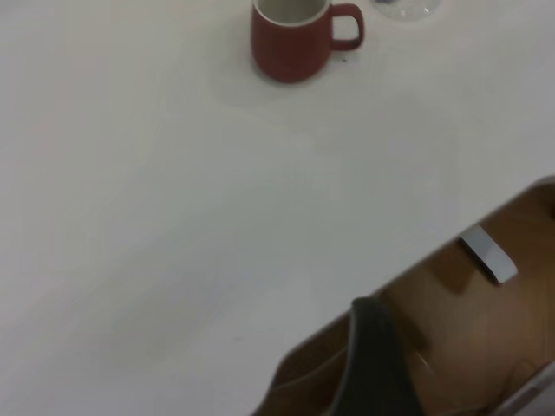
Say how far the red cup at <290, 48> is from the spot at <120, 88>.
~198 millimeters
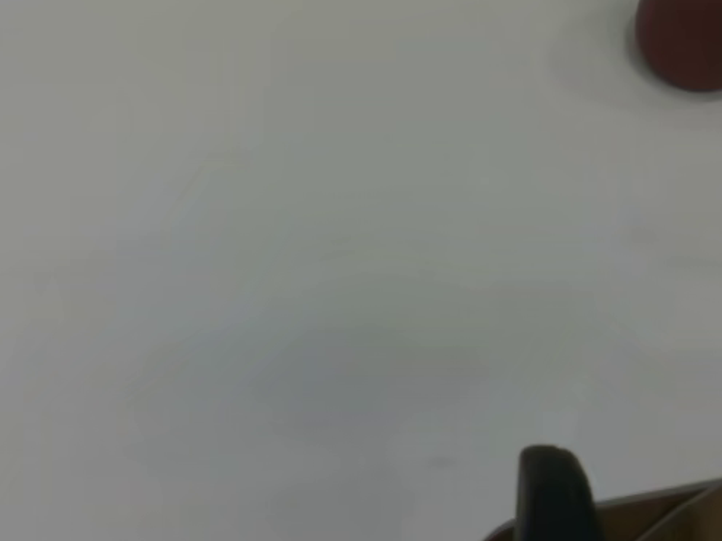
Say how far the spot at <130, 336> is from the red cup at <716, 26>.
~376 millimeters
